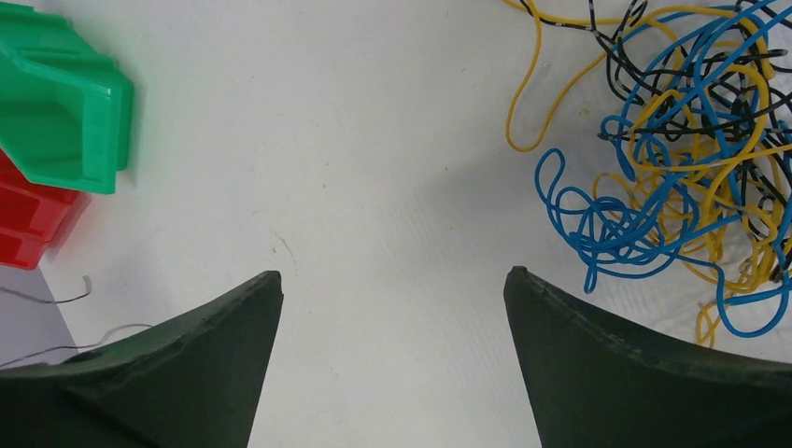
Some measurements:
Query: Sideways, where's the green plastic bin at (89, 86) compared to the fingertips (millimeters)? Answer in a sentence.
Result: The horizontal offset in the image from the tool tip to the green plastic bin at (89, 86) is 268 mm to the left.
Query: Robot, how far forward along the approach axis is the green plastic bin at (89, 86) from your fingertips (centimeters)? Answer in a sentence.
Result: The along-axis distance from the fingertips to the green plastic bin at (89, 86) works out to 23.6 cm.
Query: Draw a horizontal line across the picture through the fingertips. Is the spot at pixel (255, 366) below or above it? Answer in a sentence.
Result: The spot at pixel (255, 366) appears below the fingertips in the picture.
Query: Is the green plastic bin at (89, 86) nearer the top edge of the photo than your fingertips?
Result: Yes.
